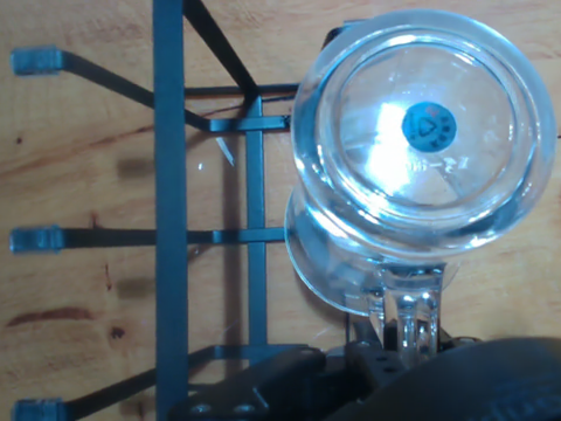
Say the depth of the spot at pixel (517,240).

0.338 m

Depth of the spot at pixel (255,117) from the viewer?

0.367 m

How far apart, point to point, are the spot at pixel (517,240) and the spot at pixel (181,98)?

0.243 m

Is it the case that the spot at pixel (62,315) is closer to the camera than the spot at pixel (177,346)? Reply YES or NO.

NO

Range to the spot at pixel (344,382)?

0.134 m

the depth at the spot at pixel (181,98)?

0.201 m

How far is the spot at pixel (344,382) from the spot at pixel (177,346)?

0.082 m

